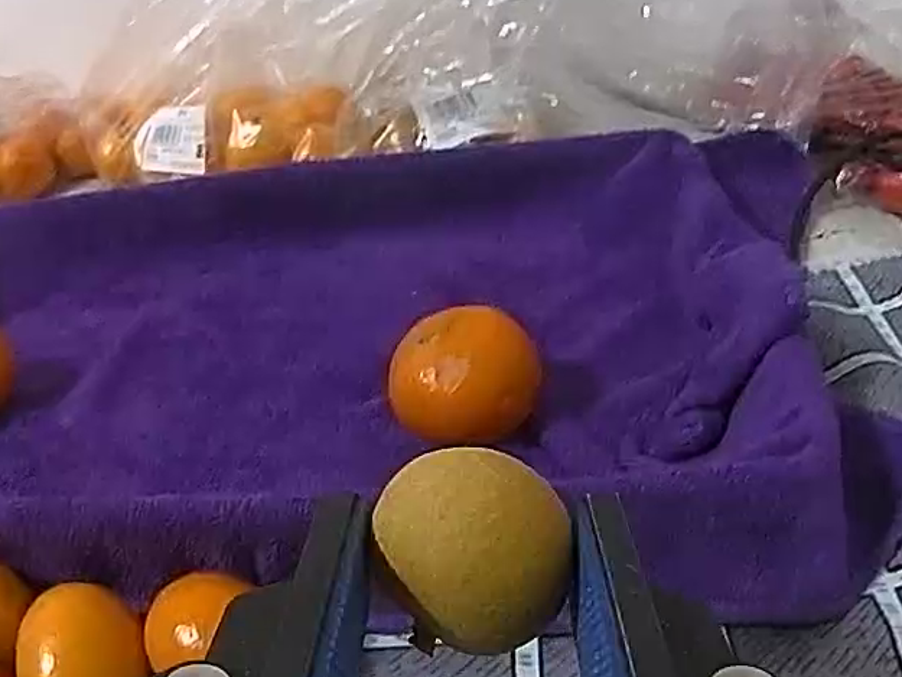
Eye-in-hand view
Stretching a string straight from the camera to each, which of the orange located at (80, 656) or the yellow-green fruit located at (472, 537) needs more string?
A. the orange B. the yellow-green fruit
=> A
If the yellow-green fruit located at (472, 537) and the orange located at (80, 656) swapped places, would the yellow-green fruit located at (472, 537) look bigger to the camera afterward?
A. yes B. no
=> B
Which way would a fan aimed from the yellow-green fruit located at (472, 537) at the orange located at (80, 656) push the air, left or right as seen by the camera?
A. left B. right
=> A
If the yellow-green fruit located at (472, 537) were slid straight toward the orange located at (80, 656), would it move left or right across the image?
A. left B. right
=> A
